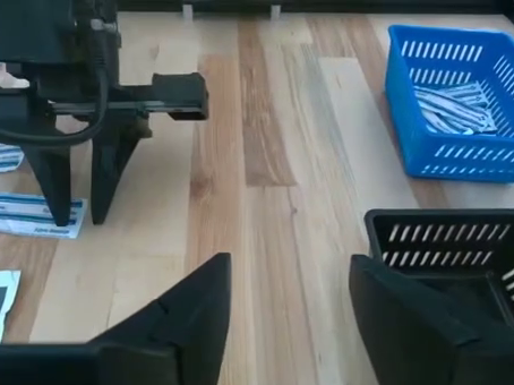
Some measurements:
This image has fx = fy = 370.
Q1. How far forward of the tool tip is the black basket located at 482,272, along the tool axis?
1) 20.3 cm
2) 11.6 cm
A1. 2)

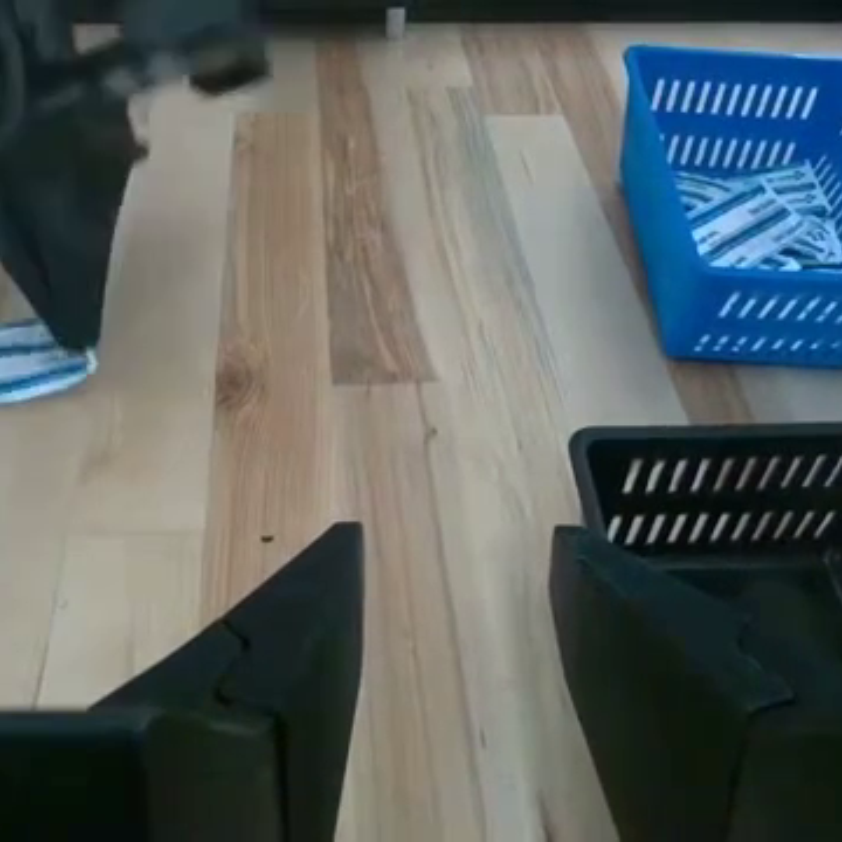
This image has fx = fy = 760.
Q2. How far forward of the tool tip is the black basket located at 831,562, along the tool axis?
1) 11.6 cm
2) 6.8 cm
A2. 1)

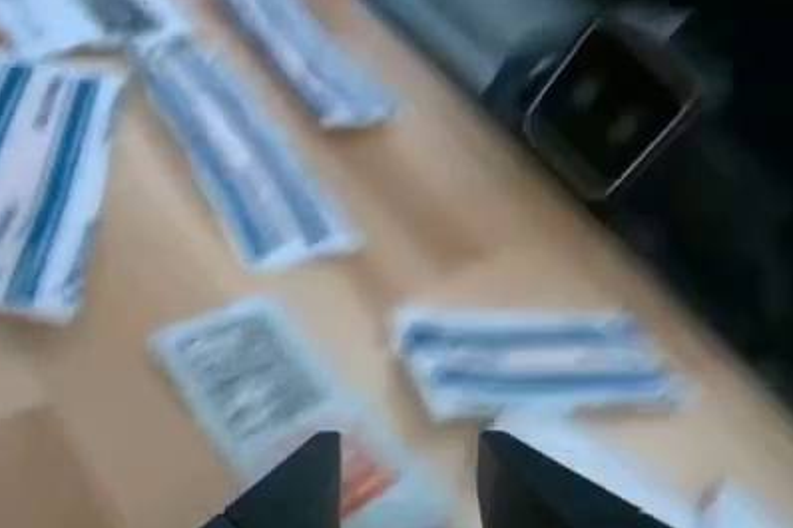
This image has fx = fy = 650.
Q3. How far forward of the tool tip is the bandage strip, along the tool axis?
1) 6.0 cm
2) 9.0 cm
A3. 1)

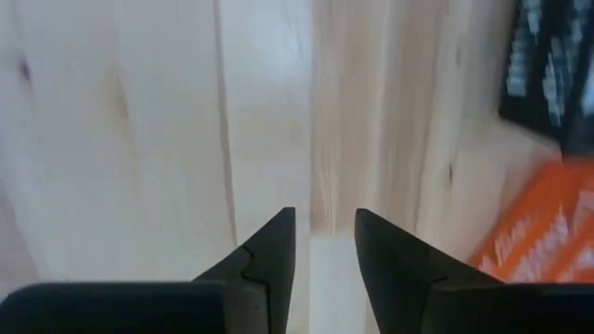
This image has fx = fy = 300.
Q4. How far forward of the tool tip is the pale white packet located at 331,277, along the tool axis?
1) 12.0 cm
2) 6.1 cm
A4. 2)

